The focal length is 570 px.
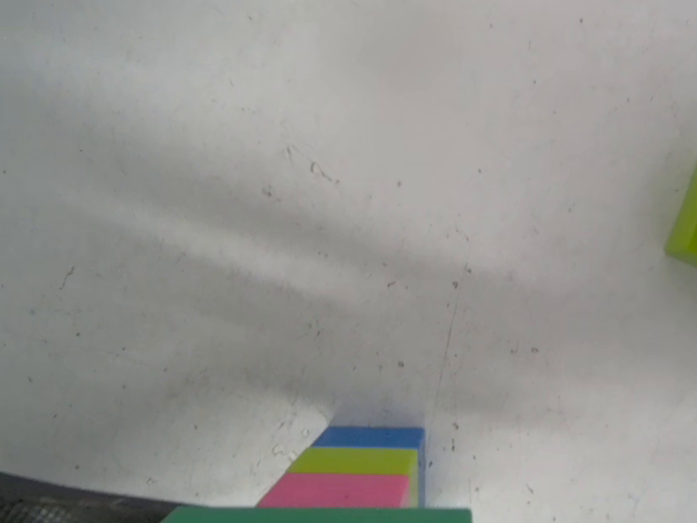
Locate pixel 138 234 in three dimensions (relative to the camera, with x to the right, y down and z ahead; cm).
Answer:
(-6.6, -0.8, 20.5)

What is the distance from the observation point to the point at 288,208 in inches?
7.58

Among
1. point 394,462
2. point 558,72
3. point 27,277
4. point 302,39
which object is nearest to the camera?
point 394,462

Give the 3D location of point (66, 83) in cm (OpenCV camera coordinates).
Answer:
(-9.0, -5.5, 21.3)

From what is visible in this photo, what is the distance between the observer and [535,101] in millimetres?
174

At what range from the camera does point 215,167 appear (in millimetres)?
199

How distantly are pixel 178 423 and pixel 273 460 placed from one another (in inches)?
1.32

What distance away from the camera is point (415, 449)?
166 mm

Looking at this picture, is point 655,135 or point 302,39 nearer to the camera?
point 655,135

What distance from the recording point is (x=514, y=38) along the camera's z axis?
17.6cm

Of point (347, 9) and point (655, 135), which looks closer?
point (655, 135)

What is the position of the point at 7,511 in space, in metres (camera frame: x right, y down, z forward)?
(-0.070, 0.050, 0.136)

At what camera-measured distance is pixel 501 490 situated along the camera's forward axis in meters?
0.17

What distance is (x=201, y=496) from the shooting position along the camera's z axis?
7.73 inches

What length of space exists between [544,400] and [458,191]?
68 mm

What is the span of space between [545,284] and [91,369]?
0.495 feet

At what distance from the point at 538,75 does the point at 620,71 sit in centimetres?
2.6

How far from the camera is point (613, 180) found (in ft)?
0.55

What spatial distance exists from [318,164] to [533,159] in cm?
7.0

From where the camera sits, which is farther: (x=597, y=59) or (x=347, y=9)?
(x=347, y=9)

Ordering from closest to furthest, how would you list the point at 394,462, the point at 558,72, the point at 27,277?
1. the point at 394,462
2. the point at 558,72
3. the point at 27,277

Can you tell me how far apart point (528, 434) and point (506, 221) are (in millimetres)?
63

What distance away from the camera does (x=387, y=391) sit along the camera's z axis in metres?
0.18
